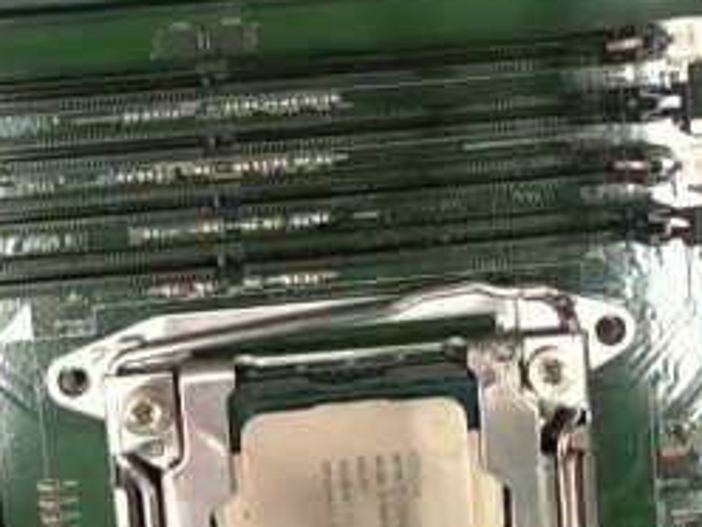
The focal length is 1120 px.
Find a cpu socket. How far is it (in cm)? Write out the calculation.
Pixel: (417, 423)
Endpoints: (117, 512), (592, 476)
Apparent span = √((592 − 117)² + (512 − 476)²) = 476 px
Real span ≈ 8.3 cm
Distance = focal length × real span / apparent span = 1120 × 8.3 / 476 = 19.5 cm
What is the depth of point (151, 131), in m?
0.193
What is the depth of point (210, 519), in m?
0.192
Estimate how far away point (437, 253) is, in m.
0.198
